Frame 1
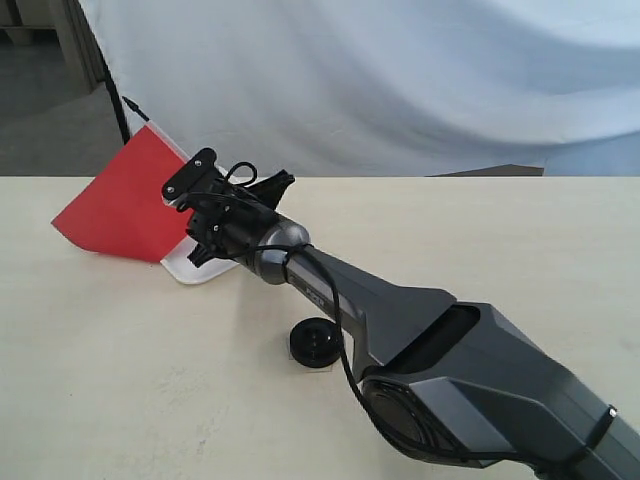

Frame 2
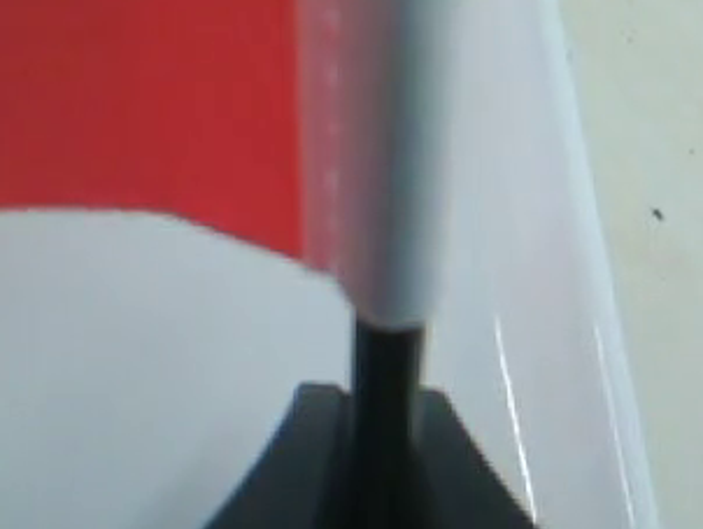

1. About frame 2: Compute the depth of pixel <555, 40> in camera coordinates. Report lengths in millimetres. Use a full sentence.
Pixel <555, 40> lies at roughly 224 millimeters from the camera.
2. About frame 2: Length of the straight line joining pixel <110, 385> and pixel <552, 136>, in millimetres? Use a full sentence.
A string stretched from pixel <110, 385> to pixel <552, 136> would measure 100 millimeters.
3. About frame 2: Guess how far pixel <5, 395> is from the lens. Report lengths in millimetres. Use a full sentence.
The distance between the lens and pixel <5, 395> is 148 millimeters.
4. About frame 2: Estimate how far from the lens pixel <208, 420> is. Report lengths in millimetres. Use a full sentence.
Relative to the camera, pixel <208, 420> sits at a depth of 162 millimeters.
